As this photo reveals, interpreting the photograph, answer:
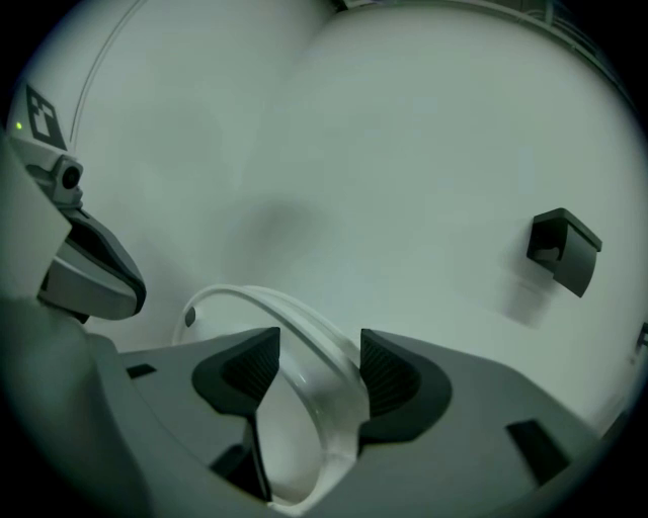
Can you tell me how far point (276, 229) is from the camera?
366 mm

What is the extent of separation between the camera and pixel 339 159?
34.3 cm

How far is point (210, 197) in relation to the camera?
414mm

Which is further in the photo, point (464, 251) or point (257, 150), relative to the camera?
point (257, 150)

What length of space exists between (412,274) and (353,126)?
1.354 ft

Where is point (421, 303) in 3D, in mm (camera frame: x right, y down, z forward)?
(208, 99, 278)

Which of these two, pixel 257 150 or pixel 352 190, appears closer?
pixel 352 190

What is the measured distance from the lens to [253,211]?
38.4cm

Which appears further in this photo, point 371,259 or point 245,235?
point 245,235

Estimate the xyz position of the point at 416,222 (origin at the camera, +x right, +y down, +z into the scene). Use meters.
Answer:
(0.203, -0.072, 0.294)

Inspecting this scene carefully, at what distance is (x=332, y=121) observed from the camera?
1.183ft

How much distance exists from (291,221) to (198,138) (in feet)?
1.894

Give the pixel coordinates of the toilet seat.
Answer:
[310, 333]

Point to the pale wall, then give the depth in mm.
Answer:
[405,152], 311 mm

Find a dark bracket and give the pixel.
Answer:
[562, 249]

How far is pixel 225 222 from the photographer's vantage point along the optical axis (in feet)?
1.312

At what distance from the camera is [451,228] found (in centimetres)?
27.9

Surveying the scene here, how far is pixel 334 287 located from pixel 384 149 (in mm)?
360

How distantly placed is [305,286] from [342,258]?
10.5cm

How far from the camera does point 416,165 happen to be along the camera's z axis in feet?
0.997
